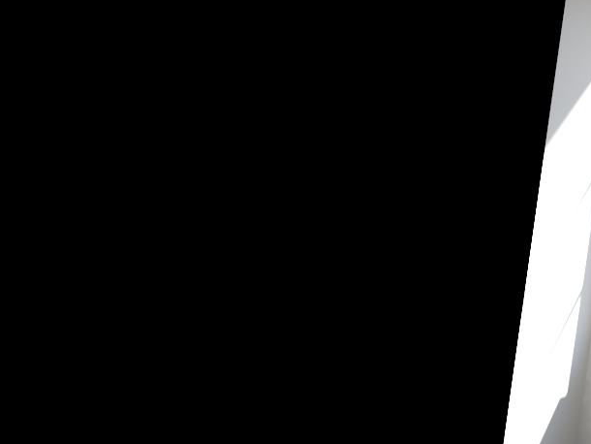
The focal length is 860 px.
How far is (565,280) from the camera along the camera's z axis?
297 cm

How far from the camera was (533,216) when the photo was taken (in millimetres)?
2006

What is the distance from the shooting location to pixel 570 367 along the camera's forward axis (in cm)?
316

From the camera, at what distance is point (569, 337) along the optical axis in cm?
310

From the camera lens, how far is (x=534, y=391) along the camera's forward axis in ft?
9.25

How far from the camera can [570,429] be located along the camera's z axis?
10.7ft

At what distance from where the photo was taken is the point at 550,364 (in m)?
2.94
